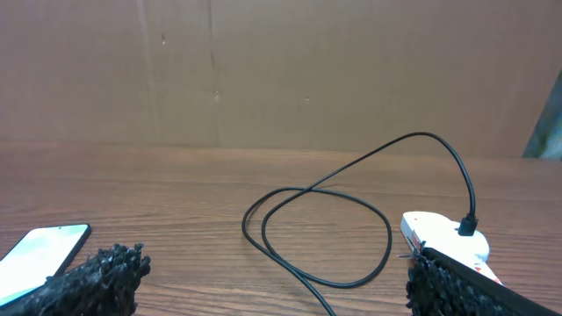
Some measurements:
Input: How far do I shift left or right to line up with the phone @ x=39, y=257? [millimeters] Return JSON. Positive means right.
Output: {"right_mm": -275}
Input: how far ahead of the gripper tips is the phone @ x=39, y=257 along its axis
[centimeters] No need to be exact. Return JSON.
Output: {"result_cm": 17}
